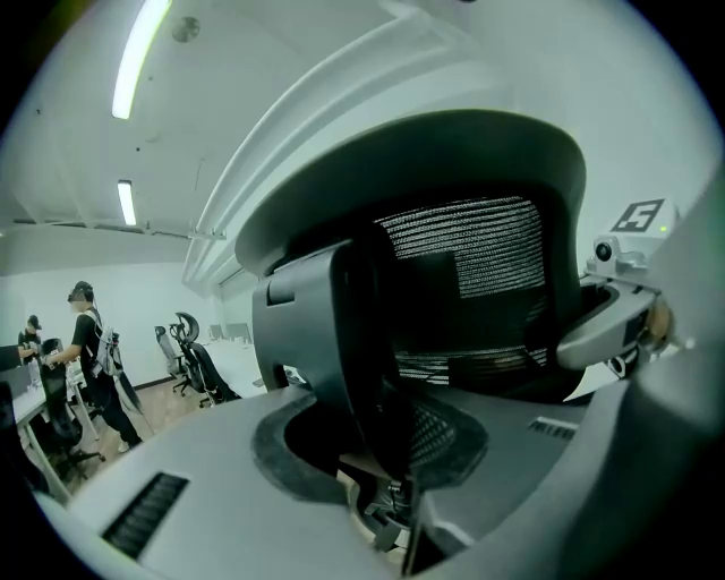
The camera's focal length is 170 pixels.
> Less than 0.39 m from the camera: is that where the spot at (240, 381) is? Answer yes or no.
no
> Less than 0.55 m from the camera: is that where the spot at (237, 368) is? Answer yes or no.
no
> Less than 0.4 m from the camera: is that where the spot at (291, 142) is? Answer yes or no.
no
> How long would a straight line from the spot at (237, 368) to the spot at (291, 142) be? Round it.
The 3D distance between the spot at (237, 368) and the spot at (291, 142) comes to 134 cm.
